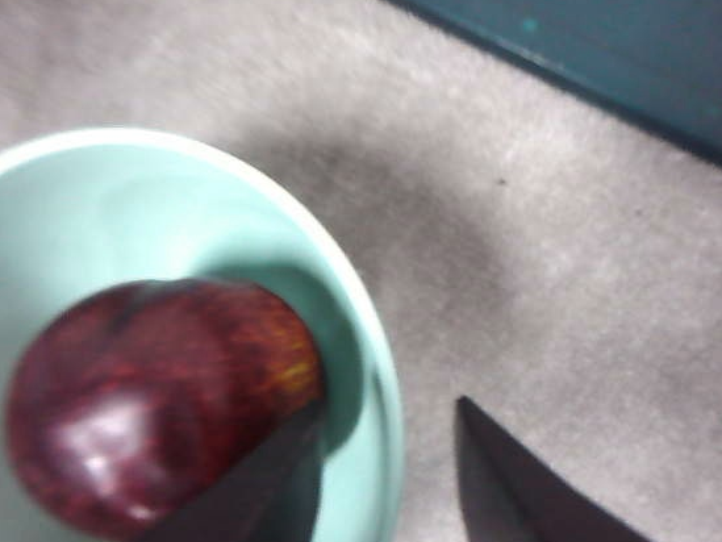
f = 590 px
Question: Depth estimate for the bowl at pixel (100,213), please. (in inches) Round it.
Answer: about 6 inches

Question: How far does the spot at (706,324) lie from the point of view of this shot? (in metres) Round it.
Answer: about 0.14 metres

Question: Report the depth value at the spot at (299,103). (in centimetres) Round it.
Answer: about 17 centimetres

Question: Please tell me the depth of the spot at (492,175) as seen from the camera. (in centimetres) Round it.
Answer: about 16 centimetres

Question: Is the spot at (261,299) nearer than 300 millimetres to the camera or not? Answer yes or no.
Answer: yes

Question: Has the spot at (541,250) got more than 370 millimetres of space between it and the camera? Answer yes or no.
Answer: no

